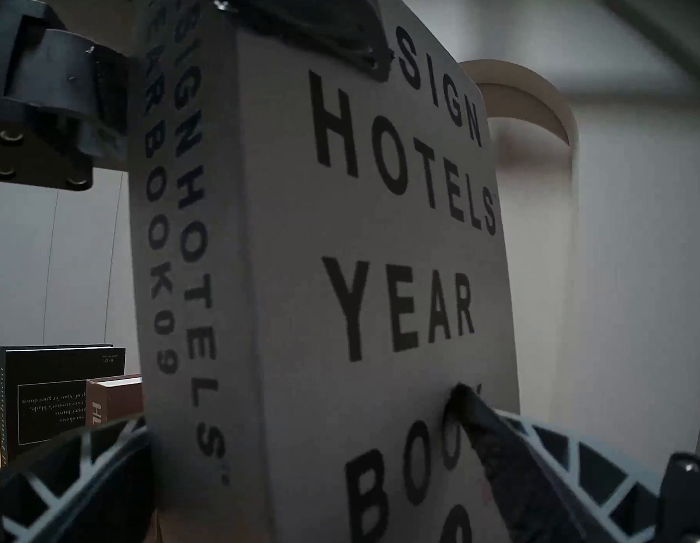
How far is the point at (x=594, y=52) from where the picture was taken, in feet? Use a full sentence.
In camera coordinates, the point at (x=594, y=52) has a depth of 4.5 feet.
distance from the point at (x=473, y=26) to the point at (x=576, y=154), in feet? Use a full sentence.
The point at (x=473, y=26) and the point at (x=576, y=154) sit about 2.3 feet from each other.
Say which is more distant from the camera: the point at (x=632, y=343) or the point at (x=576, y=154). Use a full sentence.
Checking the point at (x=632, y=343) against the point at (x=576, y=154), the farther from the camera turns out to be the point at (x=576, y=154).
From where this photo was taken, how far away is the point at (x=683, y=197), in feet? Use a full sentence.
Judging by eye, the point at (x=683, y=197) is 3.9 feet from the camera.
